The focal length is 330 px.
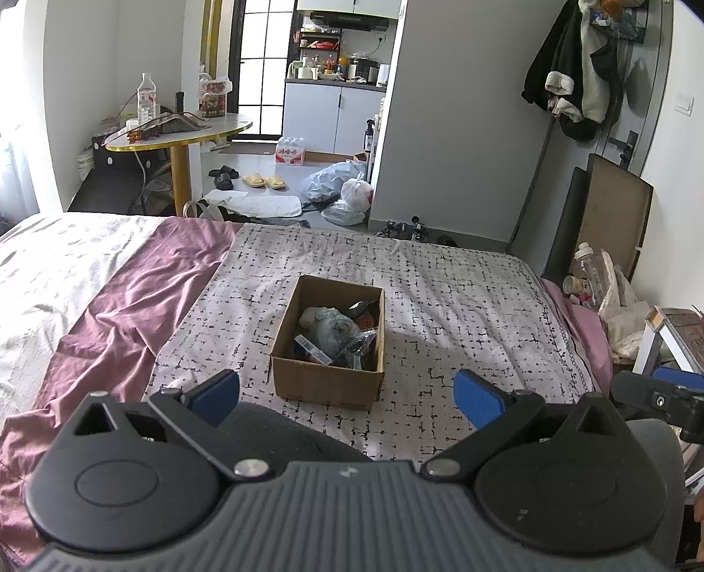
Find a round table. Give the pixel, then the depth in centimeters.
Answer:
(186, 138), 76.8 centimeters

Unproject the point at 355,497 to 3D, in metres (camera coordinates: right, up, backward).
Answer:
(0.001, -0.037, -0.052)

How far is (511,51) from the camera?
1.13 meters

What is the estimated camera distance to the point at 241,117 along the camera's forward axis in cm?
102.3

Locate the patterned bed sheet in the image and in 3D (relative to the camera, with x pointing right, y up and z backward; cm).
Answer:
[462,308], at (25.2, -3.1, -68.9)

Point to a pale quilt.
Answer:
(49,264)

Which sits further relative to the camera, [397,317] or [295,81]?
[295,81]

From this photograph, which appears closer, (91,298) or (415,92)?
(91,298)

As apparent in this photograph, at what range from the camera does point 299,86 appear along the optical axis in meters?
2.27

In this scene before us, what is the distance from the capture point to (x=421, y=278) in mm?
757

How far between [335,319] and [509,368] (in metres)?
0.34

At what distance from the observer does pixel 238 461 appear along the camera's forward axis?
61 millimetres

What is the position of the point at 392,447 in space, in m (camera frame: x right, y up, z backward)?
(0.063, -0.214, -0.421)

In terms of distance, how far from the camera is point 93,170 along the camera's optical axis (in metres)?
1.09

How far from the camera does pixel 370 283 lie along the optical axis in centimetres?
72.8

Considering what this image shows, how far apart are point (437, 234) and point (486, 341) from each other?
1.29 metres

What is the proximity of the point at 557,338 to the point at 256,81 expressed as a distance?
3250 millimetres

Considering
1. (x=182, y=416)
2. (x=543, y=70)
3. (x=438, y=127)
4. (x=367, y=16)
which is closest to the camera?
(x=182, y=416)

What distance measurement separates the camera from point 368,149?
1856mm

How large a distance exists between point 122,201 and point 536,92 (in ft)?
6.24

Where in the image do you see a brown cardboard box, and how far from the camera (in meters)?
(324, 383), 0.422 meters

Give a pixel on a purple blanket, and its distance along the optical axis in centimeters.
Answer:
(110, 317), 51.9 centimeters
